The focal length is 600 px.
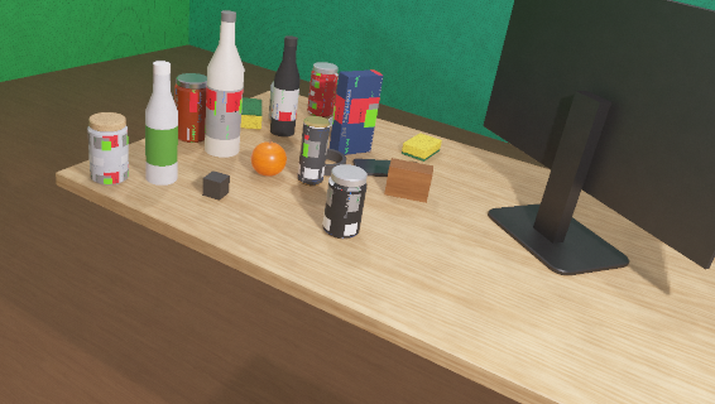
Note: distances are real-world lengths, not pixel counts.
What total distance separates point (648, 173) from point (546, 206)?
0.664ft

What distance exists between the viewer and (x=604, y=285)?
1.05 meters

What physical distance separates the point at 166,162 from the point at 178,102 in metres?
0.22

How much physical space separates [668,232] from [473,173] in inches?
19.39

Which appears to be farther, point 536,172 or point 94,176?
point 536,172

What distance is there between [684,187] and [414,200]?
0.47 metres

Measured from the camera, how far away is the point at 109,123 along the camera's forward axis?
1045 mm

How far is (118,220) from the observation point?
260.8 centimetres

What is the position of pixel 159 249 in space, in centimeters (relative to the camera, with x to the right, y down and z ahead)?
(-82.7, 19.9, 246.6)

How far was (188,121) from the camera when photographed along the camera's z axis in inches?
50.65

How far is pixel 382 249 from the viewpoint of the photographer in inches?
41.17

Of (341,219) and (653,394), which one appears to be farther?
(341,219)

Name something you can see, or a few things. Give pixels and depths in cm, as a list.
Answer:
- box (355,111): 133.2 cm
- block (408,179): 120.6 cm
- jar (322,89): 153.0 cm

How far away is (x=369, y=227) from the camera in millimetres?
1103

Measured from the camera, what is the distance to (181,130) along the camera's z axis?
1299mm

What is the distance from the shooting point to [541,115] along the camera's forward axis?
1.17 m

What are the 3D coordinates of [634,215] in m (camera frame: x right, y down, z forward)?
(0.436, 0.020, 1.003)

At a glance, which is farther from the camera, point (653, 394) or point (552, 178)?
point (552, 178)
